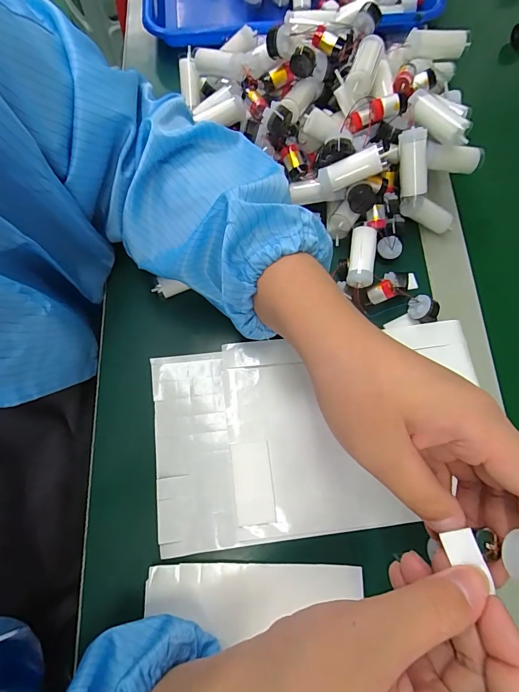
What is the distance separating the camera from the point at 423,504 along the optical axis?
0.620 feet

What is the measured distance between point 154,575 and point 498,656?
0.209 m

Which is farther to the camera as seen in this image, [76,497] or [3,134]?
[76,497]

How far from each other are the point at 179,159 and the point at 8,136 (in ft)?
0.339

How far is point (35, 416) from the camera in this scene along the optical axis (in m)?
0.256

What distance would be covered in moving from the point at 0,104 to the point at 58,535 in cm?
31.4

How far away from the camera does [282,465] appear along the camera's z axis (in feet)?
0.968

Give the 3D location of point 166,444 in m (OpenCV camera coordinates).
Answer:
(-0.074, 0.079, 0.298)

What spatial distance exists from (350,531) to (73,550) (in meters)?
0.258

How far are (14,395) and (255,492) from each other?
0.584 feet

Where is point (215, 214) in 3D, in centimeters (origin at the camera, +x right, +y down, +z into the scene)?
(-2.7, -7.9, 22.5)

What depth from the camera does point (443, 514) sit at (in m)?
0.189

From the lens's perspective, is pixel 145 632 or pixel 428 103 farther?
pixel 428 103

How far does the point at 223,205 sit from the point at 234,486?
203 mm

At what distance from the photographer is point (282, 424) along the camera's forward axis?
30.4cm

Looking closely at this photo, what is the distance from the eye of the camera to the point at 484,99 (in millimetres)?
543

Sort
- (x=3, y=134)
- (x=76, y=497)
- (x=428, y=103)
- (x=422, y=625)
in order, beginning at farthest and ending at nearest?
1. (x=76, y=497)
2. (x=428, y=103)
3. (x=3, y=134)
4. (x=422, y=625)

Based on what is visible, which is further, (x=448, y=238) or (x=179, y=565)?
(x=448, y=238)

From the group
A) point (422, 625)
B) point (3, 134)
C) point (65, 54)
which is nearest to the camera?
point (422, 625)

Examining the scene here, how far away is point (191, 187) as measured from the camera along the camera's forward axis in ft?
0.827

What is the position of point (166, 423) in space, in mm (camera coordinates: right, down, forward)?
(-75, 63, 303)

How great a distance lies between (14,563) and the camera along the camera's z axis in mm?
272

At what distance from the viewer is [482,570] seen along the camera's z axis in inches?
6.95
